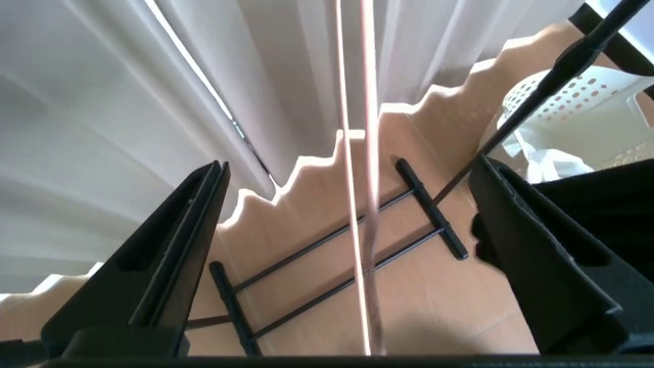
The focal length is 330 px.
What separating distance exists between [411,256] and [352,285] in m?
0.23

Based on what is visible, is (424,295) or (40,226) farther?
(424,295)

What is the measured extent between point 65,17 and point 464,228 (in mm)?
1176

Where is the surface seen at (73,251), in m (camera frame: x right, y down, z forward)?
(-0.774, 0.212, 1.015)

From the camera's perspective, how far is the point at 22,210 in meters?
0.75

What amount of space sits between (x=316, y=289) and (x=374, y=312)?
20.8cm

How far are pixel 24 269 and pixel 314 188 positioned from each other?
0.95 meters

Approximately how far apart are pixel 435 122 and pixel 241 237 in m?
0.87

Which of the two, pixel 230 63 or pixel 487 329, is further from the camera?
pixel 487 329

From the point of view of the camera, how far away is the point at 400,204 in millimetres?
1229

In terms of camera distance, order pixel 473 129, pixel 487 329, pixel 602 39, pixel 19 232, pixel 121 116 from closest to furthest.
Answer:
pixel 602 39
pixel 121 116
pixel 19 232
pixel 487 329
pixel 473 129

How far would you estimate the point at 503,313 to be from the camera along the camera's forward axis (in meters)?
1.08

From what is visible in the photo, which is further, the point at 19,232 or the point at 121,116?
the point at 19,232

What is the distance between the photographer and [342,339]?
109.1 centimetres

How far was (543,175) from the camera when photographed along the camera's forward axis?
865 millimetres

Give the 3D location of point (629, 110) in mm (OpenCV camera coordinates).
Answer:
(881, -208, 969)

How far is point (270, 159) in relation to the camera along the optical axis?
1.06 meters

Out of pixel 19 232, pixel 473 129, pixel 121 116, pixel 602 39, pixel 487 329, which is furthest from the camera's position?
pixel 473 129

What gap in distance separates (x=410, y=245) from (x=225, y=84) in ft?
2.65

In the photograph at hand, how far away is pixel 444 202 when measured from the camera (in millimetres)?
1223

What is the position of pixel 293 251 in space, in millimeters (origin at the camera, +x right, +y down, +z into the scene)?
(-114, 247, 1198)

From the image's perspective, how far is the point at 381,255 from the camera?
3.851 ft

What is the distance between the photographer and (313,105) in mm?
980
